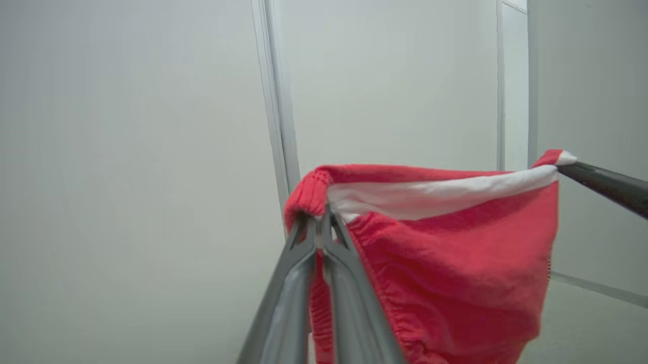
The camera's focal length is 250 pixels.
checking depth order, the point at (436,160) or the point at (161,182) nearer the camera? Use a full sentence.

In the comparison between the point at (436,160) and the point at (161,182), the closer to the camera is the point at (161,182).

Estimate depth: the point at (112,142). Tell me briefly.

The camera is separated from the point at (112,142) by 47.2cm.

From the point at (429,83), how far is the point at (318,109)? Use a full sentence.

The point at (429,83) and the point at (318,109) sit about 47.2cm from each other.

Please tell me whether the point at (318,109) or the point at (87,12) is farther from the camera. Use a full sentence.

Of the point at (318,109) and the point at (87,12), the one farther from the camera is the point at (318,109).

